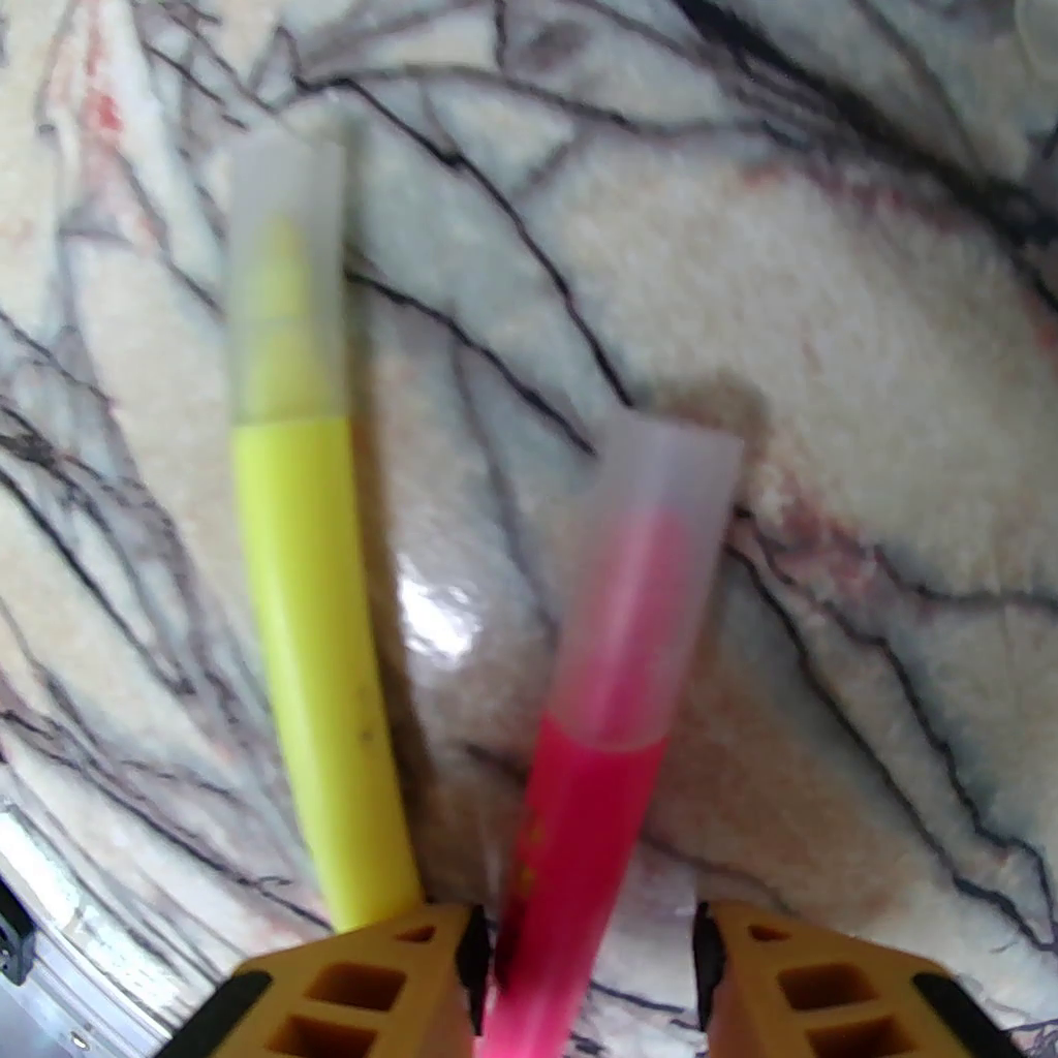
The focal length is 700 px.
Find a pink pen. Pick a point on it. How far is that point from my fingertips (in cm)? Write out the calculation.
Where the fingertips would meet: at (611, 880), depth ≈ 9.0 cm
Pink pen: at (663, 494), depth ≈ 7.0 cm
Ahead = object depth - fingertip depth = 7.0 - 9.0 = -2.0 cm
Right of the fingertips ≈ 0.5 cm
Down from the fingertips ≈ -5.3 cm
Total distance = √(ahead² + right² + down²) = √((-2.0)² + 0.5² + (-5.3)²) = 5.7 cm
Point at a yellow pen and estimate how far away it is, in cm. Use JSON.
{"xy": [286, 215], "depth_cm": 7.6}
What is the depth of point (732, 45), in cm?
6.9
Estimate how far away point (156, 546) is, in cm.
9.2
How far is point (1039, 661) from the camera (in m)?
0.080
